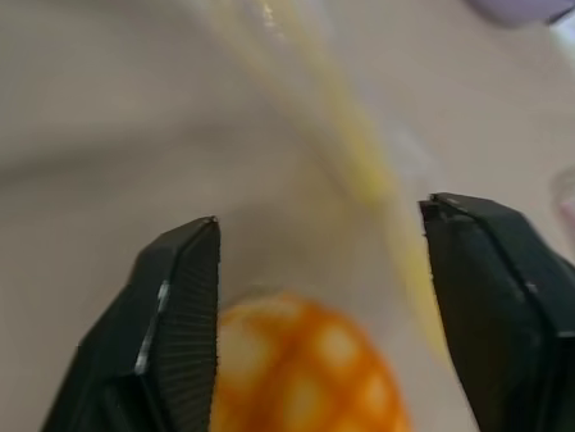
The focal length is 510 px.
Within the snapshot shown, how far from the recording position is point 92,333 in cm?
6.7

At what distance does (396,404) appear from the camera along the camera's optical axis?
19.2 centimetres

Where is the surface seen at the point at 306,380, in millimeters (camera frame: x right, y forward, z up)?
(6, 162, -51)

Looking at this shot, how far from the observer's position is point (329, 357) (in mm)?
172

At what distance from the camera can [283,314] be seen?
176 millimetres

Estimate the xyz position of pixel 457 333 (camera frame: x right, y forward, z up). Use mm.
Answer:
(28, 86, -20)

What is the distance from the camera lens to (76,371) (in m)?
0.063

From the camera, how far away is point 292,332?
0.560 feet

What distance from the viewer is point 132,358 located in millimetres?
63

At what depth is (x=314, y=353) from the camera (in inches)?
6.65

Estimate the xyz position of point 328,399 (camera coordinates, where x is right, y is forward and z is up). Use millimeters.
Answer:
(13, 163, -58)

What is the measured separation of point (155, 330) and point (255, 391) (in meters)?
0.096

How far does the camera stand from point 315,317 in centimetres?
18.0
